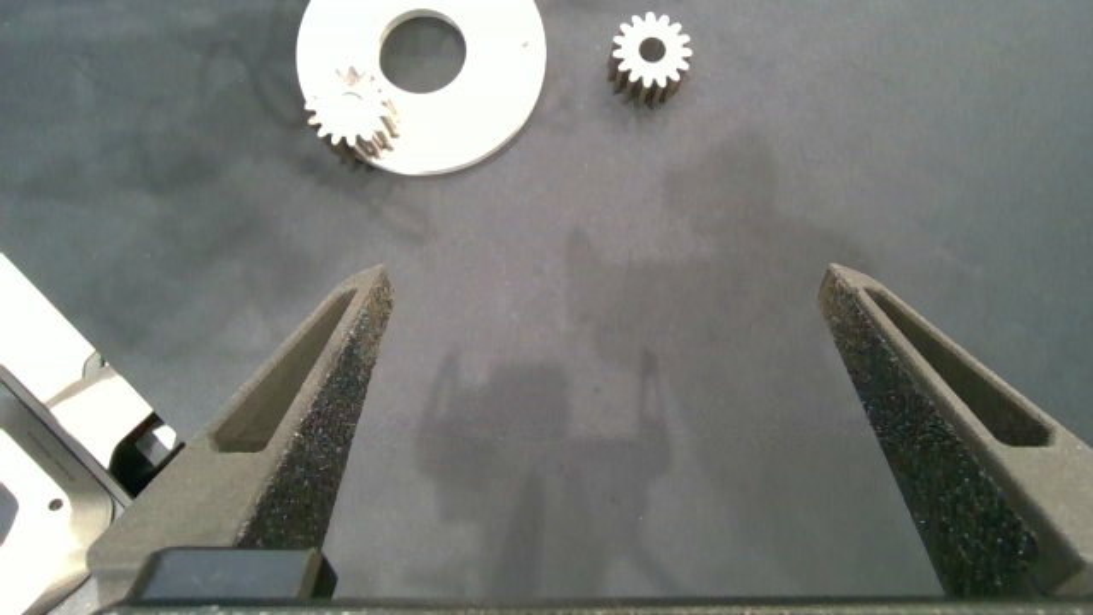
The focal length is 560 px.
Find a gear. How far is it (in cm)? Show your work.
Pixel: (651, 52)
Edges: (613, 49), (687, 67)
Span in pixels = √((687 - 613)² + (67 - 49)²) = 76 px
Physical span ≈ 4.0 cm
Distance from the camera = focal length × physical span / span in pixels = 560 × 4.0 / 76 = 29.5 cm
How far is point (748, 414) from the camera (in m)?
0.300
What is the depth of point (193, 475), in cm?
7.3
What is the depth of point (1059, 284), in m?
0.311
